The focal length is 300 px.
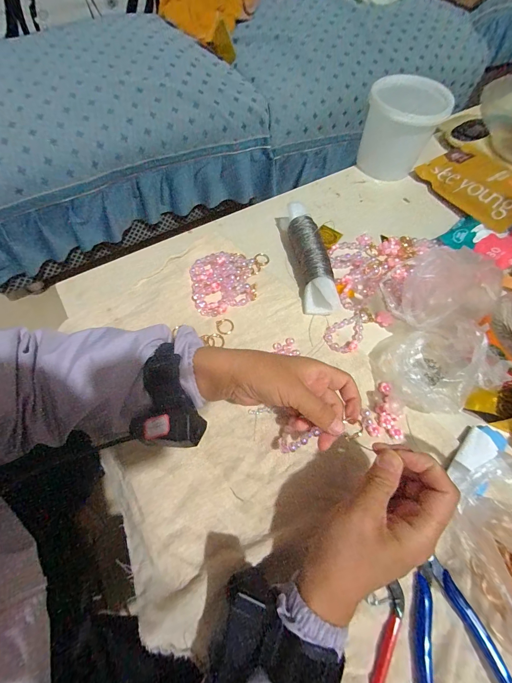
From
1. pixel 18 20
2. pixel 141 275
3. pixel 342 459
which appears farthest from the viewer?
pixel 18 20

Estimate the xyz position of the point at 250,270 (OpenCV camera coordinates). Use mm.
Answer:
(-7, -104, 434)

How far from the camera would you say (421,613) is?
268mm

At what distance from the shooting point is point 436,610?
273 millimetres

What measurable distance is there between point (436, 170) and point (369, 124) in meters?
0.153

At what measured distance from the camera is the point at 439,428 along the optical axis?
1.130 feet

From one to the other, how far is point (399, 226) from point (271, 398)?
15.89 inches

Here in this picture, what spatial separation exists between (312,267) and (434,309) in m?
0.160

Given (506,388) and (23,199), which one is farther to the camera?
(23,199)

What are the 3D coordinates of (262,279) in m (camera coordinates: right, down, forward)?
(0.010, -0.091, 0.435)

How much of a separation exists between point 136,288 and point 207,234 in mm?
140

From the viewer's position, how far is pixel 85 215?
0.827 m

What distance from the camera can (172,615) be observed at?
250 millimetres

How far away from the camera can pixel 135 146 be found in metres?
0.768

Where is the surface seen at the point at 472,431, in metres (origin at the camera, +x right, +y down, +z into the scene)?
(0.251, 0.104, 0.343)

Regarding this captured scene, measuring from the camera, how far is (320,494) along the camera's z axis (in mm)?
309

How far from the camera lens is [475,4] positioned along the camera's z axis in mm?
1146

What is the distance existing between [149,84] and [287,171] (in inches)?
18.22

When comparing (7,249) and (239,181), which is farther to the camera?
(239,181)

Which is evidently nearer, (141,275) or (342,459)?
(342,459)

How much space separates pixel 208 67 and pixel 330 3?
1.653 feet

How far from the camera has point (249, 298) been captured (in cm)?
41.6

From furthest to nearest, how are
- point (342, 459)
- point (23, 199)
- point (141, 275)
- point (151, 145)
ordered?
point (151, 145) → point (23, 199) → point (141, 275) → point (342, 459)
